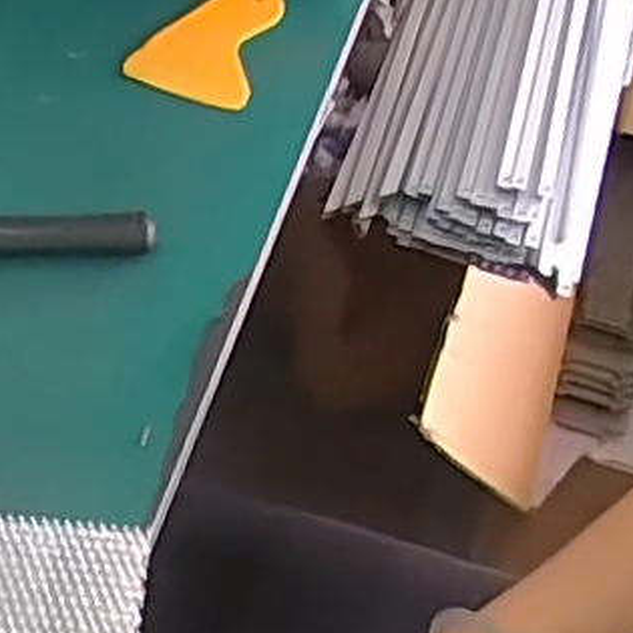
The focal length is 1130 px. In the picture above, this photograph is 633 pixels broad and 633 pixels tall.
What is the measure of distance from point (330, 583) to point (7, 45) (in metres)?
0.37

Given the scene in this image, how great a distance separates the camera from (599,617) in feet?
1.47

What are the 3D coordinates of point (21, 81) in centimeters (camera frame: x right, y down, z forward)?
(-16.6, -13.1, 63.3)

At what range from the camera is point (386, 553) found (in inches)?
27.43

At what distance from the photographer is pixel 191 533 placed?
2.234 ft

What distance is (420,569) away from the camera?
693 millimetres

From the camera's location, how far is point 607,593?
0.45 meters

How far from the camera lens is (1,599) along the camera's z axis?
17.66 inches

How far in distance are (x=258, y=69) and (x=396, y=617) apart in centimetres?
33.3

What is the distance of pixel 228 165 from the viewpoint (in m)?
0.59

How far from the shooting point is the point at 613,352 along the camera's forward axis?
3.719 ft

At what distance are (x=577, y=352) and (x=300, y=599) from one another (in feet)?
1.74

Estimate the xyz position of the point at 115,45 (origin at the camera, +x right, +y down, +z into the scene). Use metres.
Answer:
(-0.115, -0.153, 0.648)

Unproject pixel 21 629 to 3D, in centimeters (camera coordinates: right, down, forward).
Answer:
(-12.0, 12.8, 44.4)

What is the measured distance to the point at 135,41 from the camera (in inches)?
25.71
